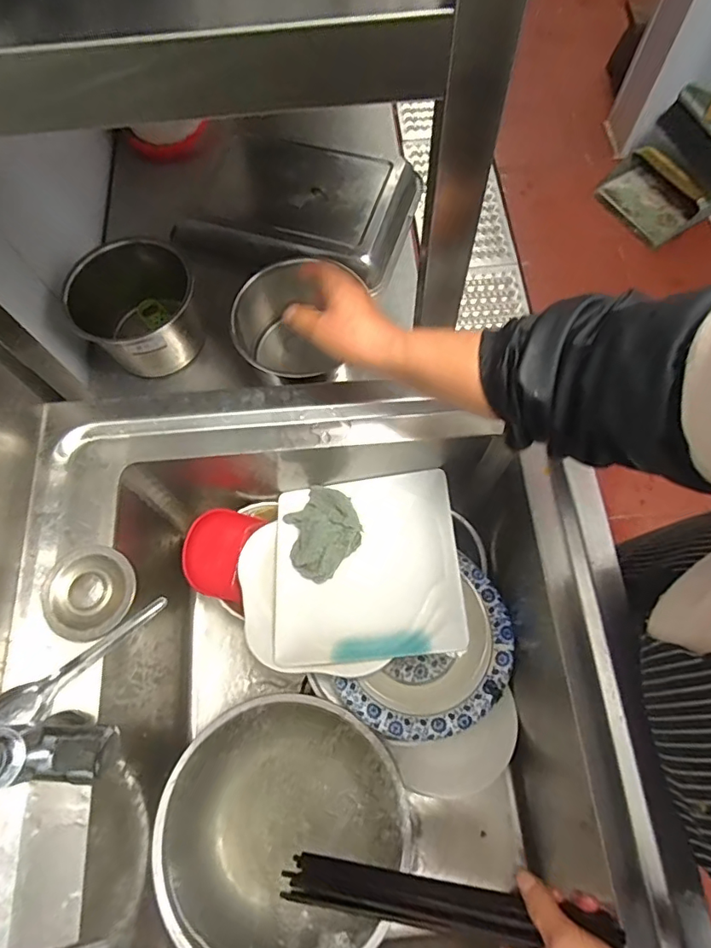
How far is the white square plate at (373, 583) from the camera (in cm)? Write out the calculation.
Opposite edges: (371, 478), (371, 662)
Real span ≈ 21.5 cm
Span in pixels = 662 - 478 = 184 px
Focal length ≈ 520 px
Depth = focal length × real span / span in pixels = 520 × 21.5 / 184 = 60.8 cm
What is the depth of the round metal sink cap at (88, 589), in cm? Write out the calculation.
Opposite edges: (40, 595), (135, 595)
Real span ≈ 8.7 cm
Span in pixels = 135 - 40 = 95 px
Depth = focal length × real span / span in pixels = 520 × 8.7 / 95 = 47.6 cm
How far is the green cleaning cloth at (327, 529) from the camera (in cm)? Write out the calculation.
Opposite edges: (351, 502), (291, 564)
Real span ≈ 10.4 cm
Span in pixels = √((351 - 291)² + (564 - 502)²) = 86 px
Depth = focal length × real span / span in pixels = 520 × 10.4 / 86 = 62.9 cm
